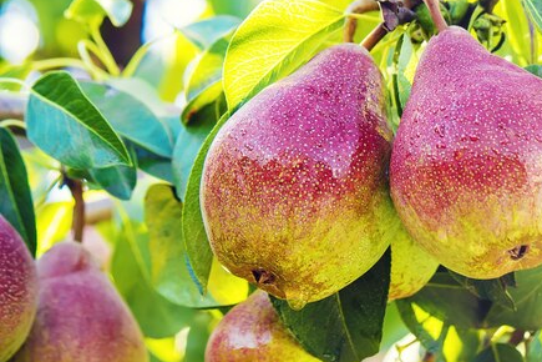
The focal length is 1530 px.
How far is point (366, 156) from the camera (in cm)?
51.3
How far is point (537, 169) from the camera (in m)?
0.48
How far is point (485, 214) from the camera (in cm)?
48.5
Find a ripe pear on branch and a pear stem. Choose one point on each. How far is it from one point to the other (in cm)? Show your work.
Ripe pear on branch: at (487, 161), depth ≈ 48.6 cm
Pear stem: at (76, 206), depth ≈ 71.3 cm
Difference across the image ≈ 17.9 cm
Depth difference = 71.3 − 48.6 = 22.7 cm
Total distance = √(difference across the image² + depth difference²) = √(17.9² + 22.7²) = 28.9 cm
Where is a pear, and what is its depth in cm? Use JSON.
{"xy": [303, 179], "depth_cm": 49.7}
